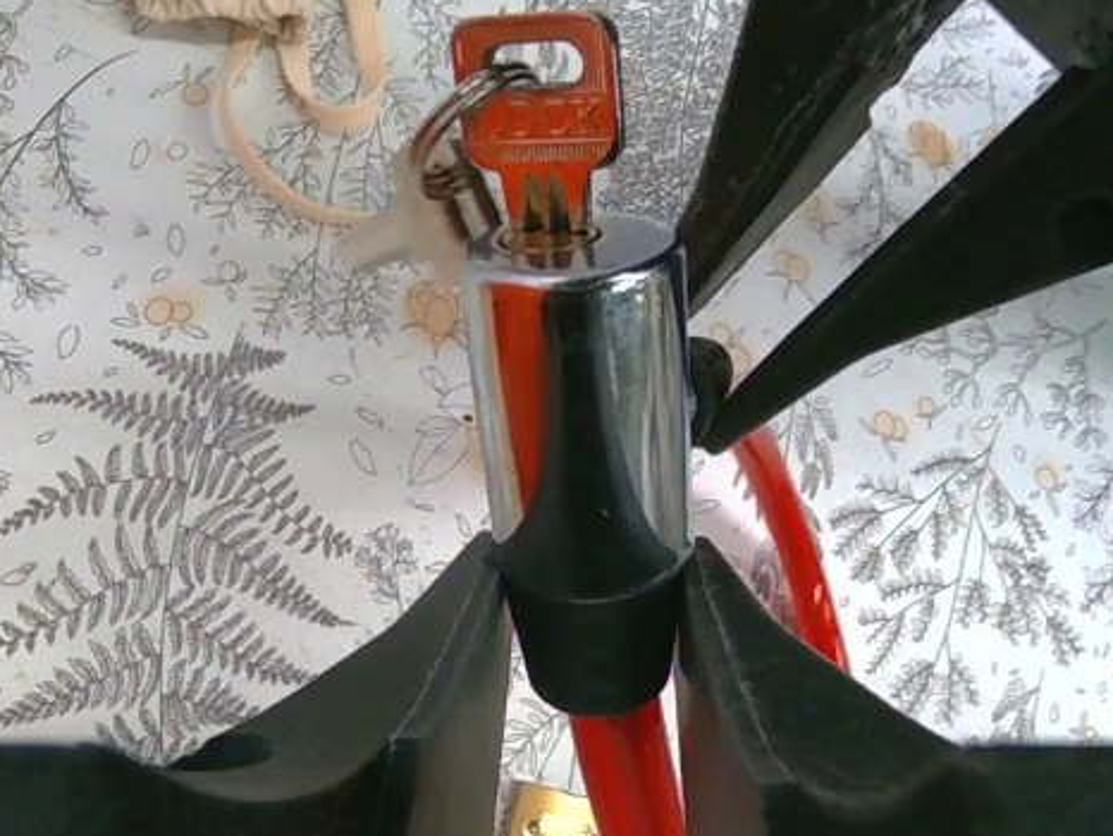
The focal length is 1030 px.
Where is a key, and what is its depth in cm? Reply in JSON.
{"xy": [540, 127], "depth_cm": 11.2}
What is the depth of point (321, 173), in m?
0.341
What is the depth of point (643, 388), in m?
0.114
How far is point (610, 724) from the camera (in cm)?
13.0
